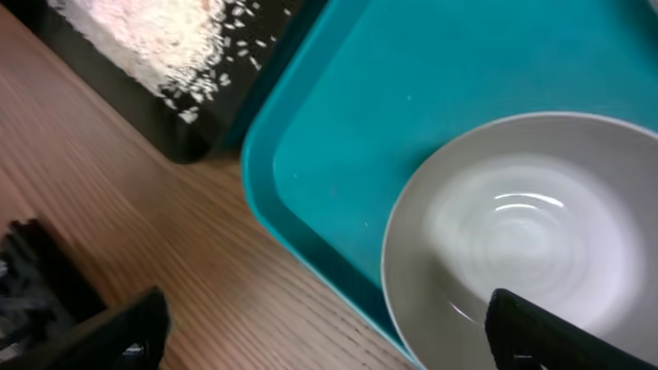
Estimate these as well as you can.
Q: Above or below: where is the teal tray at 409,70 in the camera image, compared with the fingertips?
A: Above.
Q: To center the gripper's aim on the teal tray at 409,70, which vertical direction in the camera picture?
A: Up.
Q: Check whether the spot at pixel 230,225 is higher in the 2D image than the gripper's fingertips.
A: Yes.
